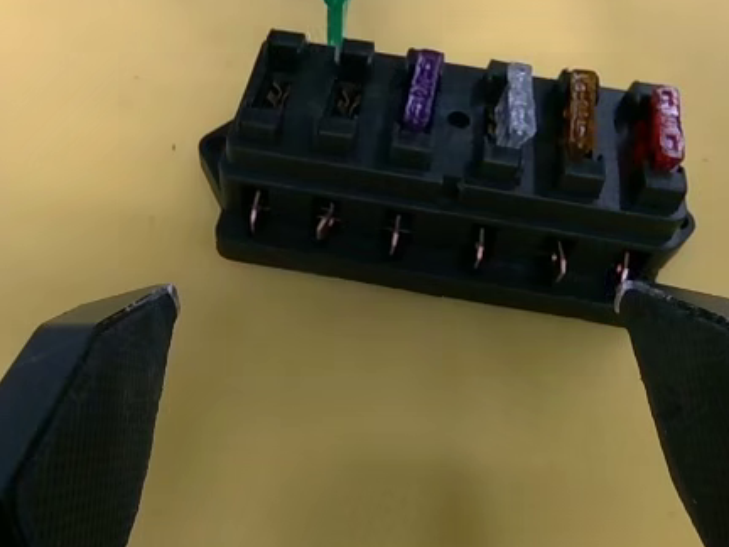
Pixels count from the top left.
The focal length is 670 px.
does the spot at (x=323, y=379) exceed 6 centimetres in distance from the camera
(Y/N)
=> Y
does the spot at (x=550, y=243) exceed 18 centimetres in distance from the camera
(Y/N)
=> N
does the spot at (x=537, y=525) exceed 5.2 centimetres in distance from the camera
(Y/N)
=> Y
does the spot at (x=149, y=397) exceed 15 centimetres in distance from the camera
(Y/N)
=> N
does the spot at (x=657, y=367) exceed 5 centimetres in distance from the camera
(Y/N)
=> Y
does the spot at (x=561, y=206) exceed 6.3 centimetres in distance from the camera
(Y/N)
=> Y
